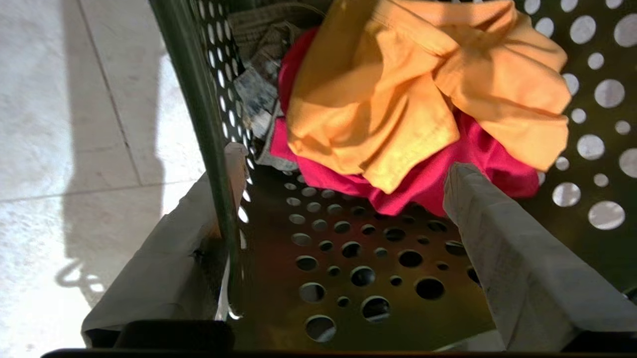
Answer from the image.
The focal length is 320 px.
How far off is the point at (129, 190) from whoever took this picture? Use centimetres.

approx. 49.3 cm

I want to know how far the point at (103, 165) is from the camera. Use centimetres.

approx. 47.2 cm

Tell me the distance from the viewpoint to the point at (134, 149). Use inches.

approx. 18.5 in

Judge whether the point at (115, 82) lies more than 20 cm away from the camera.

yes

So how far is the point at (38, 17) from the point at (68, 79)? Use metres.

approx. 0.072 m

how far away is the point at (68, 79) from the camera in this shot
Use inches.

approx. 16.5 in

